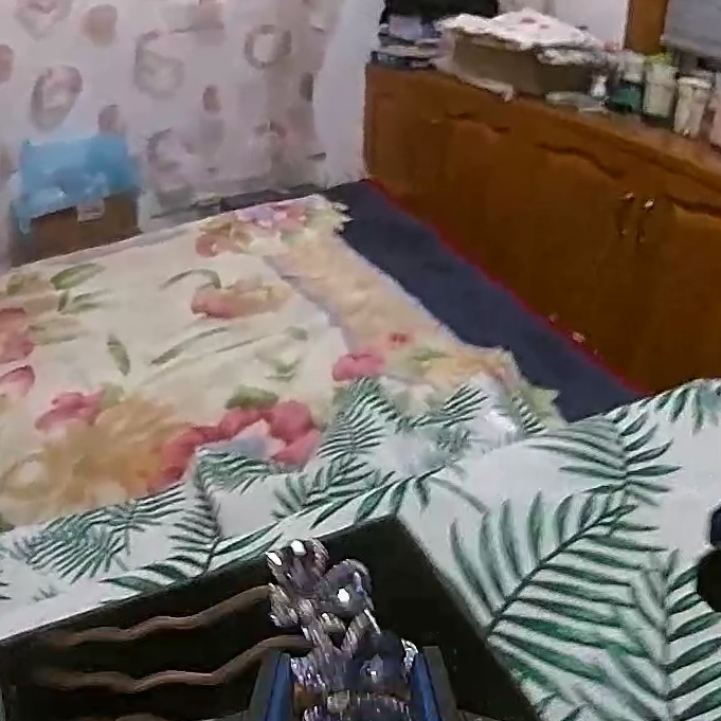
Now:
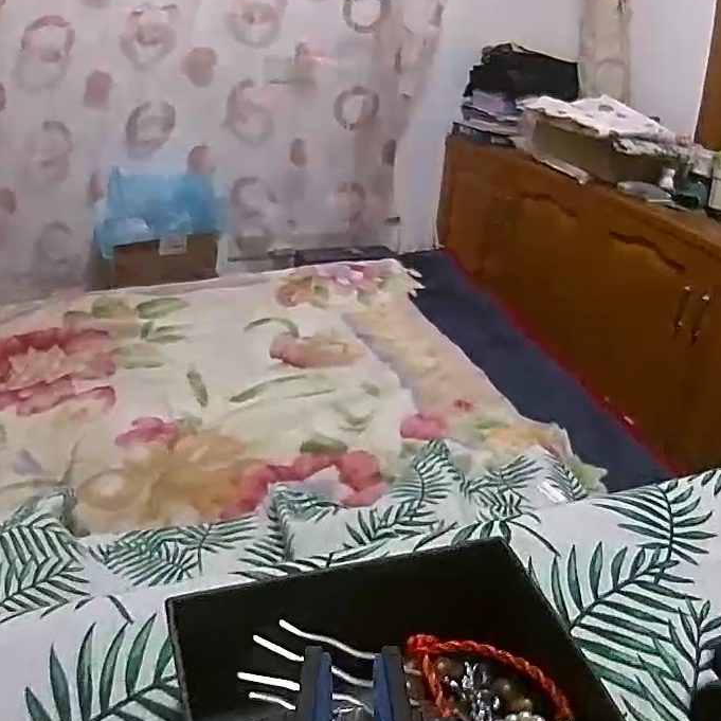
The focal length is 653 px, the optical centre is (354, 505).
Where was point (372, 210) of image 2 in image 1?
[293, 147]
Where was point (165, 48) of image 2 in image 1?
[63, 12]
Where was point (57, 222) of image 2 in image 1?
out of view
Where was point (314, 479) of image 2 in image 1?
[243, 436]
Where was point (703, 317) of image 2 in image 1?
[647, 223]
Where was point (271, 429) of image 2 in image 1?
[195, 388]
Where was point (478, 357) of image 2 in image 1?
[412, 285]
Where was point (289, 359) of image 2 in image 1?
[212, 311]
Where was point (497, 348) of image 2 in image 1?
[430, 275]
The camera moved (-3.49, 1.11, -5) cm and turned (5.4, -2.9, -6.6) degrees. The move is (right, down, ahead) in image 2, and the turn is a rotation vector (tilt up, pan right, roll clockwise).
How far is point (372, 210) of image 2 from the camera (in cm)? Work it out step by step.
Match in image 1: (293, 147)
Lens distortion: too large to triangulate
Estimated depth: about 199.6 cm
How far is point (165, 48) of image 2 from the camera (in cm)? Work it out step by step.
Match in image 1: (63, 12)
Lens distortion: too large to triangulate
Estimated depth: about 147.3 cm
